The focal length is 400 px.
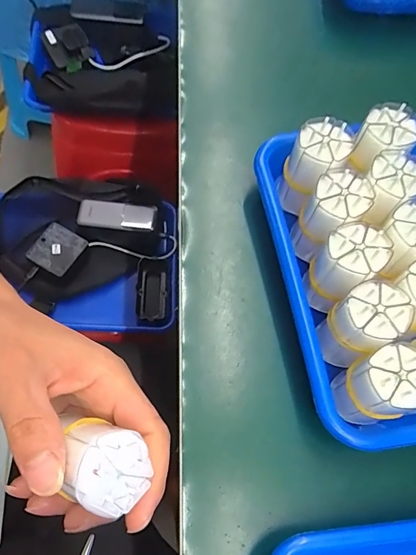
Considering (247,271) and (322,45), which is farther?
(322,45)

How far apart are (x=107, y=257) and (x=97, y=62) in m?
0.348

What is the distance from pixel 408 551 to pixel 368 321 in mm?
147

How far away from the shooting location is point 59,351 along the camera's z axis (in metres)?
0.191

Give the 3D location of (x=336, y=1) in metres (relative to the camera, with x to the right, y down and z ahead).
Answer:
(0.118, -0.253, 0.488)

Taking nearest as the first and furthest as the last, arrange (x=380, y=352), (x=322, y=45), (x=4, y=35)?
(x=380, y=352) < (x=322, y=45) < (x=4, y=35)

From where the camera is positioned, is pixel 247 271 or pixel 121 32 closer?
pixel 247 271

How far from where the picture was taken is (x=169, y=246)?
718 millimetres

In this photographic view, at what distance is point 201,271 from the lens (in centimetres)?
33.9

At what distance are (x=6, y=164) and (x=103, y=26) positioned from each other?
29.19 inches

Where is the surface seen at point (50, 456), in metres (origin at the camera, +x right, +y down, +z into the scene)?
(-0.068, 0.077, 0.154)

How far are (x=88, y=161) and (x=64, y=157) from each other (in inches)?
1.73

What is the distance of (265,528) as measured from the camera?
238 millimetres

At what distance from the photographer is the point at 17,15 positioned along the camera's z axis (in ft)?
3.528

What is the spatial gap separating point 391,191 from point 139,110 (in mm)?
534

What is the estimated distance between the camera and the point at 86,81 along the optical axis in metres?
0.765

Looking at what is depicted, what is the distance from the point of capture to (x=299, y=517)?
242mm

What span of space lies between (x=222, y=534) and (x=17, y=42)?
4.131 ft

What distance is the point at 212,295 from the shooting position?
33.8 cm

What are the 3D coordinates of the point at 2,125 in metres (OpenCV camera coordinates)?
(-0.674, -0.461, 1.377)

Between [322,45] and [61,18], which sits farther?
[61,18]

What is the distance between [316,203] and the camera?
0.293 m

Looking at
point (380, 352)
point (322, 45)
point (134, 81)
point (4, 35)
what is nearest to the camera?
point (380, 352)
